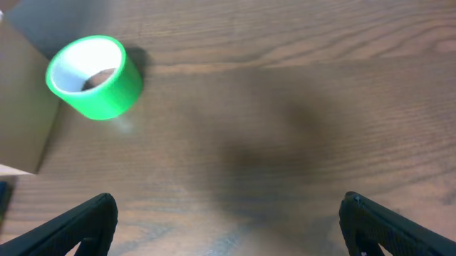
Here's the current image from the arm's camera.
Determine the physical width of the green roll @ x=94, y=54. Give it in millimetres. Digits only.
80
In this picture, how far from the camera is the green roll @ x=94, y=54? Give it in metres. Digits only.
0.287
